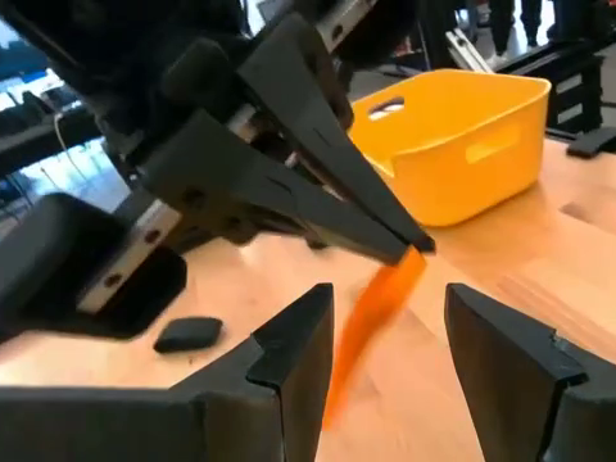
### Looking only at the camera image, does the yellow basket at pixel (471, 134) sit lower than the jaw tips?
No

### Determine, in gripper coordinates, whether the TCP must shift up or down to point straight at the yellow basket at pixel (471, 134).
Up

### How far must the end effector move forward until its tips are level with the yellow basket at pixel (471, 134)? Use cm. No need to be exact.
21 cm

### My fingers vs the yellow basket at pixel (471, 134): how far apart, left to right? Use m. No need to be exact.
Right by 0.07 m

